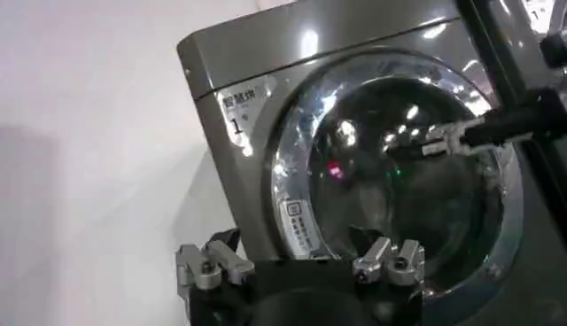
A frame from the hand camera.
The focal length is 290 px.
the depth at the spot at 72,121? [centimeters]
122.5 centimeters
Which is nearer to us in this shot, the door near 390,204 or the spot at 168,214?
the door near 390,204
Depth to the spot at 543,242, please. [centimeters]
65.4 centimeters
